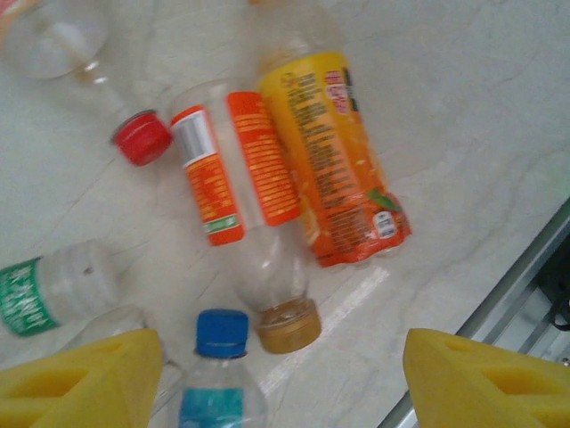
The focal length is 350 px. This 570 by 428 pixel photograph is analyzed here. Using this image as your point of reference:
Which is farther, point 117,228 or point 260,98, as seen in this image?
point 117,228

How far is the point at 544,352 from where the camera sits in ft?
0.954

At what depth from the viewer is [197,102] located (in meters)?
0.184

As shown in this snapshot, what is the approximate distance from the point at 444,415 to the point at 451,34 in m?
0.322

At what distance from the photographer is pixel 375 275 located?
26.0 centimetres

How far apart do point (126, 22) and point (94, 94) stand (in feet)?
0.241

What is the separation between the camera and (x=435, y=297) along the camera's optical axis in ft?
0.886

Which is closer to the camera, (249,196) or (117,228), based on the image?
(249,196)

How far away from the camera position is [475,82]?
0.300 m

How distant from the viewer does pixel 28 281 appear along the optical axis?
0.170m

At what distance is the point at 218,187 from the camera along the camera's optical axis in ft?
0.610

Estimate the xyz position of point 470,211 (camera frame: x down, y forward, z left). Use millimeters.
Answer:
(-3, 286, -157)

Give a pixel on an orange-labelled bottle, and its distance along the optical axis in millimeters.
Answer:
[342,160], 199 millimeters

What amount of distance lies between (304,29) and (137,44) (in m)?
0.115

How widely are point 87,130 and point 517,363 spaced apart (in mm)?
248

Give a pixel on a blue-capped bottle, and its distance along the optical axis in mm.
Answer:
(215, 379), 195 mm

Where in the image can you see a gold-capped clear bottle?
(258,214)

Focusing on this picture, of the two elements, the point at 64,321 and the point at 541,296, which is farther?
the point at 541,296

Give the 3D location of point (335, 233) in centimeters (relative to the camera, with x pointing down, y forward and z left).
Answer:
(1.0, 20.0, -3.2)

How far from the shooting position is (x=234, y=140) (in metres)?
0.185
